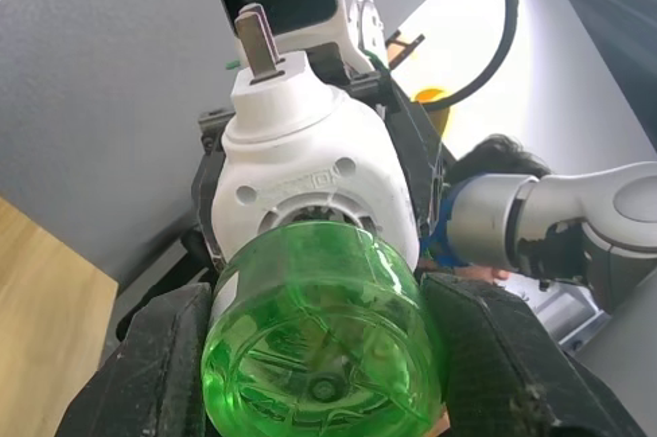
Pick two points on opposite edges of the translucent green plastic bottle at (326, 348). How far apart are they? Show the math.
Actual span ≈ 3.9 cm
Endpoints: (204, 352), (433, 345)
Span in the image = sqrt((433 - 204)^2 + (352 - 345)^2) = 229 px
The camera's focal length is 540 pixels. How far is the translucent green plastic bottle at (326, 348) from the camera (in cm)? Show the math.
Depth = focal length * actual span / span in the image = 540 * 3.9 / 229 = 9.2 cm
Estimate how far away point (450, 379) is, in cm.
9.1
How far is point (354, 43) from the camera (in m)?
0.207
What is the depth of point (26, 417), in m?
0.382
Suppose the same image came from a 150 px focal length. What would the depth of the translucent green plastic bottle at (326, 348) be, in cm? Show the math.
Depth = focal length * actual span / span in the image = 150 * 3.9 / 229 = 2.6 cm
